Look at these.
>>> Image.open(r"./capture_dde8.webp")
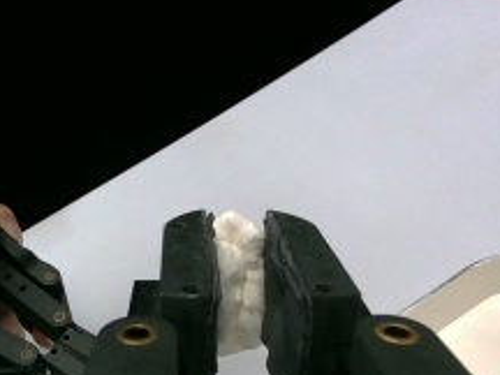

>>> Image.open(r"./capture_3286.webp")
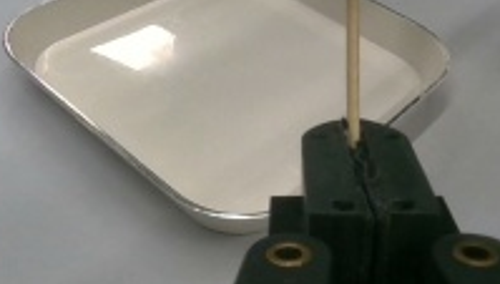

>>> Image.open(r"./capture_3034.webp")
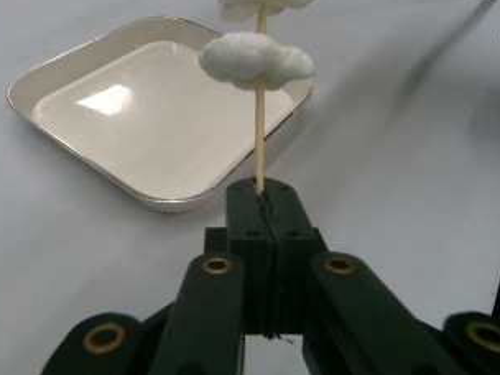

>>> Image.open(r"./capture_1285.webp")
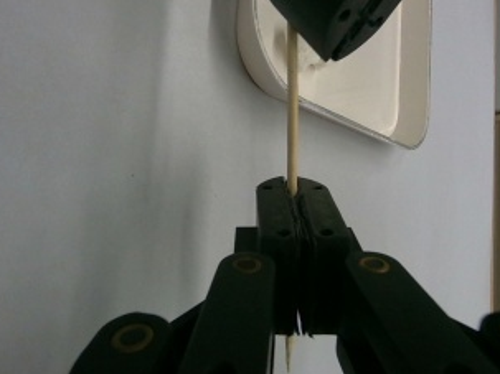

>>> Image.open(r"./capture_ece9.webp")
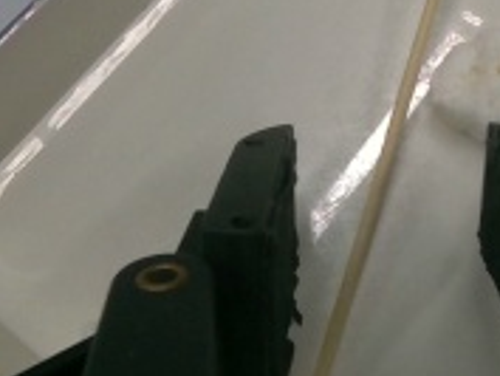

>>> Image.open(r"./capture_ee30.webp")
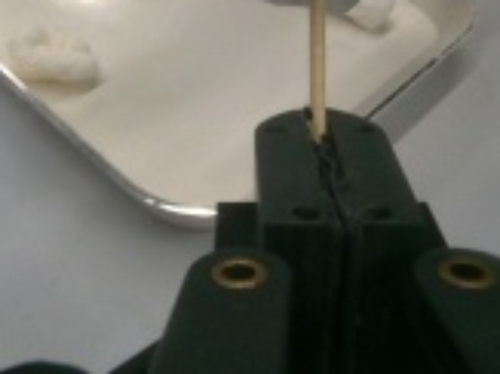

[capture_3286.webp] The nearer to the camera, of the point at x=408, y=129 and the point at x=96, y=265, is the point at x=96, y=265.
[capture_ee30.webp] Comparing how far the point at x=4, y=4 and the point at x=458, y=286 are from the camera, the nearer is the point at x=458, y=286.
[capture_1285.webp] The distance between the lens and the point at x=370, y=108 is 206 millimetres.
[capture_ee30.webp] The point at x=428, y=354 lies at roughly 69 millimetres from the camera.
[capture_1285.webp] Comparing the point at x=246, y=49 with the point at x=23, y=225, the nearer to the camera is the point at x=23, y=225.
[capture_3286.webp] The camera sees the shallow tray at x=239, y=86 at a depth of 239 millimetres.
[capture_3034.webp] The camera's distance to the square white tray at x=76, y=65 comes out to 236 millimetres.
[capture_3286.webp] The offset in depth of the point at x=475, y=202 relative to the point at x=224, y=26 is -67 millimetres.
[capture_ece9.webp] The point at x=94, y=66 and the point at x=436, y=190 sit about 79 millimetres from each other.
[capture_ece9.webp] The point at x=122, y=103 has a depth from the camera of 136 millimetres.
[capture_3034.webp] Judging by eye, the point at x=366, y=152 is 230 millimetres from the camera.
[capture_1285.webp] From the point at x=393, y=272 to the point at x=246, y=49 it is 102 millimetres.
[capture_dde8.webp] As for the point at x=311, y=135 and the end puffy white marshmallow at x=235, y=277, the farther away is the point at x=311, y=135.
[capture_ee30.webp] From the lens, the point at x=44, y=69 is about 198 millimetres away.
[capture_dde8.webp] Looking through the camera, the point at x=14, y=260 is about 231 millimetres away.
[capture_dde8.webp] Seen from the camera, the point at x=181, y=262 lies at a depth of 84 millimetres.
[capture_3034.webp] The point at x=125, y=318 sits 60 millimetres from the camera.
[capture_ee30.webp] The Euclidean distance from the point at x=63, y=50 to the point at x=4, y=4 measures 43 millimetres.
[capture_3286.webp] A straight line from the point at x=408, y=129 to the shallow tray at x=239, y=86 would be 75 millimetres long.
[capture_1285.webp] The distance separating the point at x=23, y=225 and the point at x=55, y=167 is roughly 17 millimetres.
